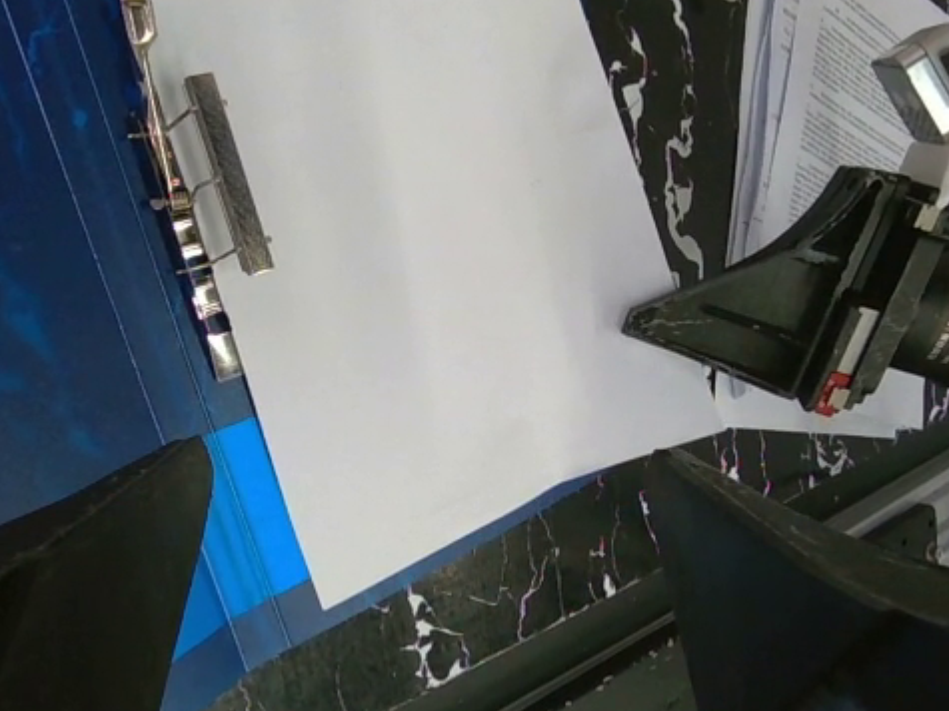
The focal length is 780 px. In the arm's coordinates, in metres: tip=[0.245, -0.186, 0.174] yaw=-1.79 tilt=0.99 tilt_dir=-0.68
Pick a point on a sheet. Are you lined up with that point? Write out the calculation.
Sheet: at (388, 26)
Going straight down, the gripper lands at: (187, 407)
Gap right in the image ≈ 0.080 m
Gap up in the image ≈ 0.155 m
Image right, in the arm's axes = (cos(yaw), sin(yaw)) = (cos(-1.79), sin(-1.79)) = (-0.217, -0.976)
Image up, in the arm's axes = (-sin(yaw), cos(yaw)) = (0.976, -0.217)
Move = gap right × image right + gap up × image up = 0.080 × (-0.217, -0.976) + 0.155 × (0.976, -0.217) = (0.134, -0.112) m
New position = tip + move = (0.245, -0.186) + (0.134, -0.112) = (0.379, -0.298) m
Length of the move = √(0.134² + (-0.112)²) = 0.175 m
Lined up (within 0.02 m)? 0.175 ≥ 0.02, so no
